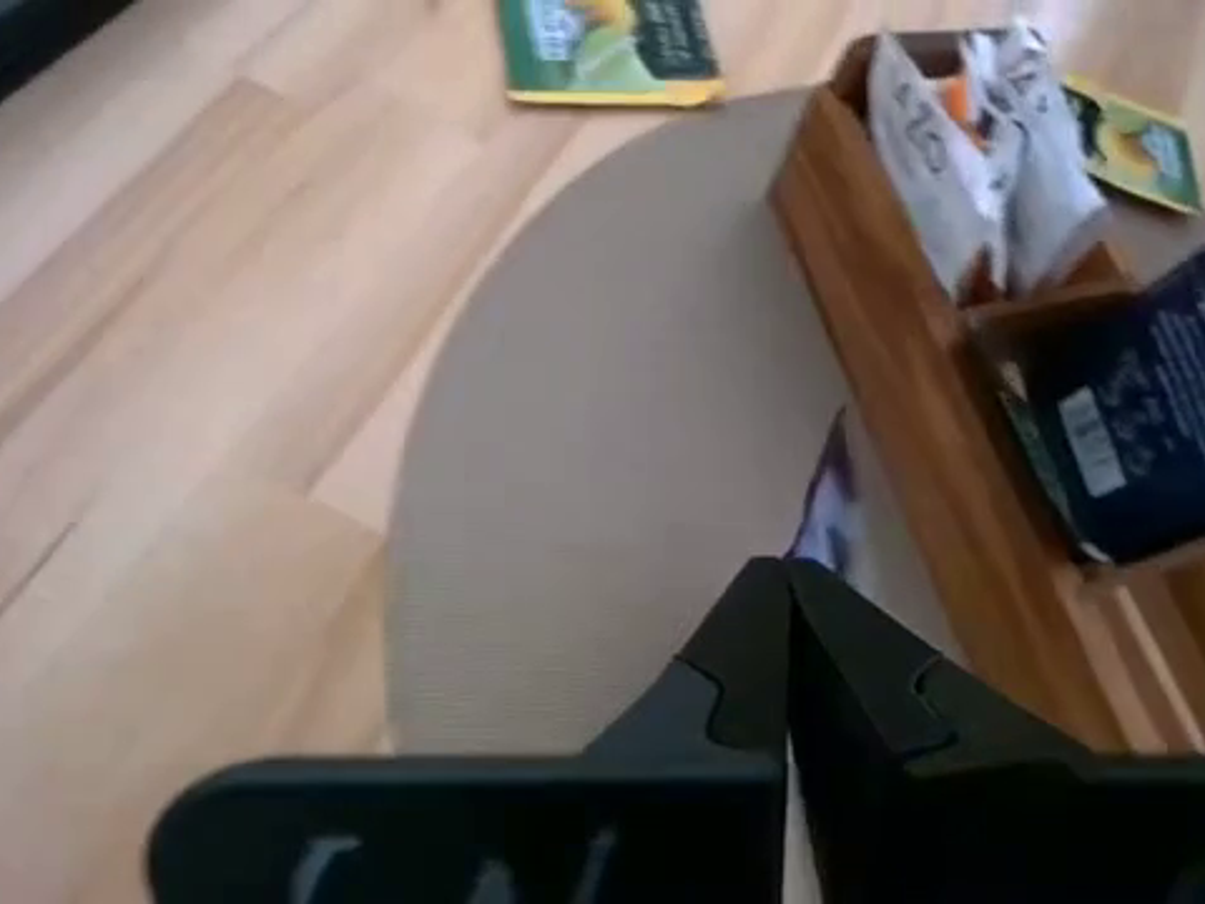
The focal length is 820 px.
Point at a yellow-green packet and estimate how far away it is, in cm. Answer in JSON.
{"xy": [596, 51], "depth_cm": 27.8}
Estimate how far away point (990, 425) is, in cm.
21.1
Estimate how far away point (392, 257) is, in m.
0.23
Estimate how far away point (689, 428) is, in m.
0.24
